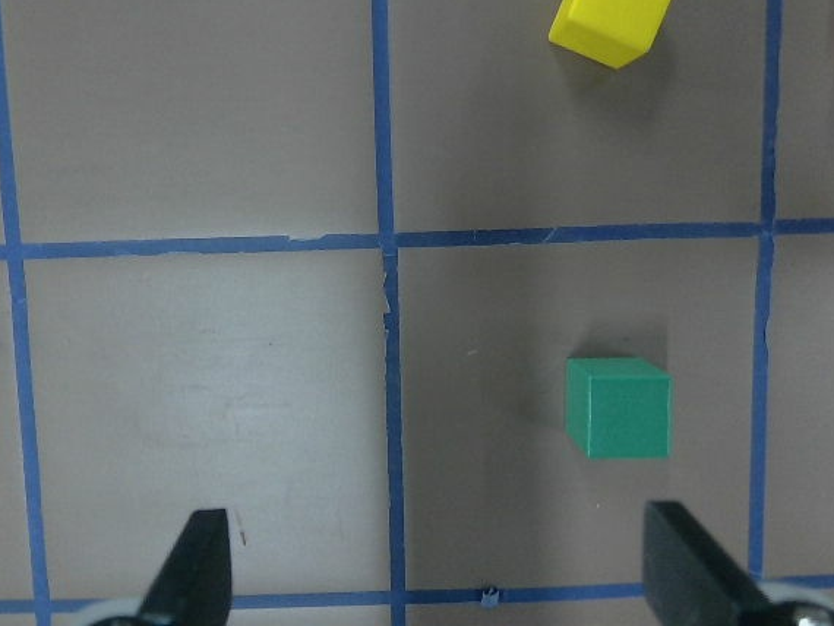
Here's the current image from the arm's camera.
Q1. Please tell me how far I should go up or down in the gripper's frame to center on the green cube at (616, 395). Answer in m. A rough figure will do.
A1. 0.04 m down

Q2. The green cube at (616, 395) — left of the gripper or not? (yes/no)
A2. no

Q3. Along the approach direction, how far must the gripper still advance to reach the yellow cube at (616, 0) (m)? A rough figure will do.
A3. 0.23 m

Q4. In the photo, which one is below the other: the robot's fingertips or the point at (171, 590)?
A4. the point at (171, 590)

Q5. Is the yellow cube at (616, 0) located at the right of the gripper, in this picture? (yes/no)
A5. yes

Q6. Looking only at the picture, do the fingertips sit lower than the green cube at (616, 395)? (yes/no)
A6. yes

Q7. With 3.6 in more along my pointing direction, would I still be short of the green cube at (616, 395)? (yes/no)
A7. yes

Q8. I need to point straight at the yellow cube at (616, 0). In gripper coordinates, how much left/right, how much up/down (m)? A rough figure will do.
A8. 0.12 m right, 0.19 m up

